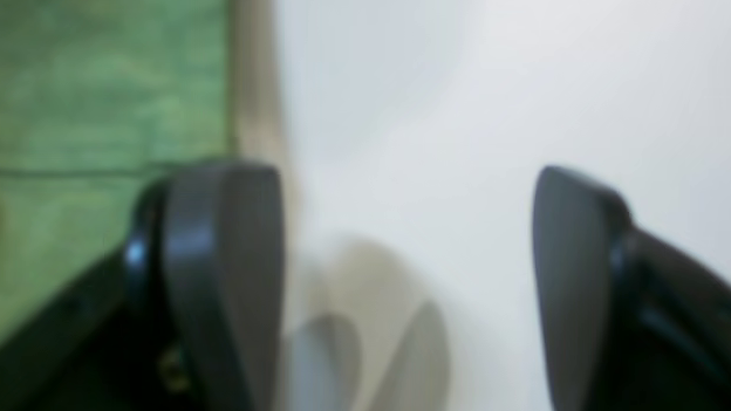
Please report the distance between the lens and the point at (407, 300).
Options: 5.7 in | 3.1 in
5.7 in
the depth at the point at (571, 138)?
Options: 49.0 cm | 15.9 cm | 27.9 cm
15.9 cm
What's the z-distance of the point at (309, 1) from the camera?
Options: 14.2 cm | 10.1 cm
14.2 cm
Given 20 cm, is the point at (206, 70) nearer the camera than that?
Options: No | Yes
Yes
